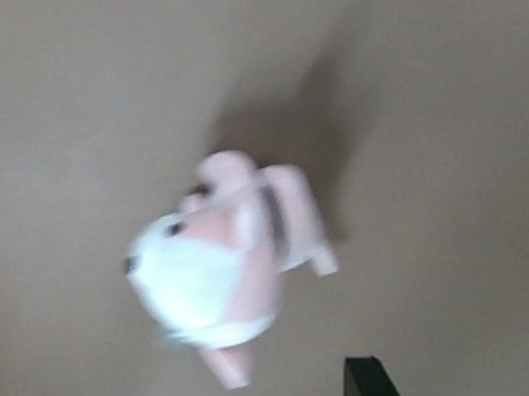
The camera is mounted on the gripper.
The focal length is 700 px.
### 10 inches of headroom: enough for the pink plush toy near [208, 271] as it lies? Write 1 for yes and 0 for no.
1

